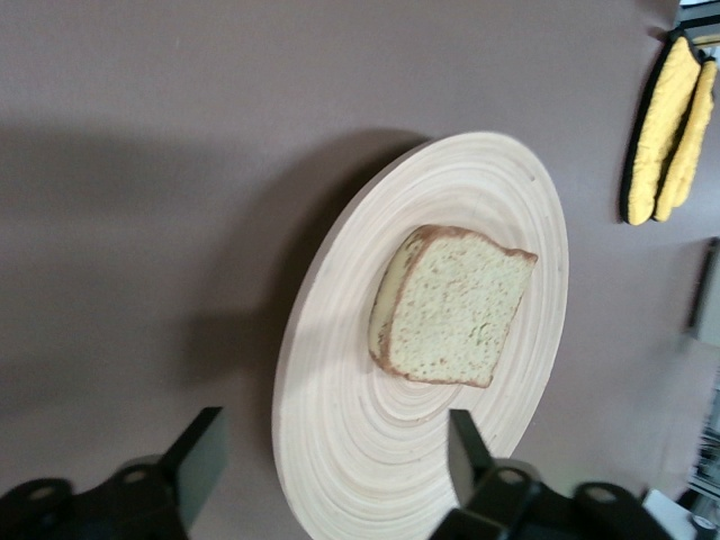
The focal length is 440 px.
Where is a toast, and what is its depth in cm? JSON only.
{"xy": [451, 309], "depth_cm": 29.9}
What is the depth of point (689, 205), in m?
0.80
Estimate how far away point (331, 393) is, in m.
0.26
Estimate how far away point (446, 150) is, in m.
0.26
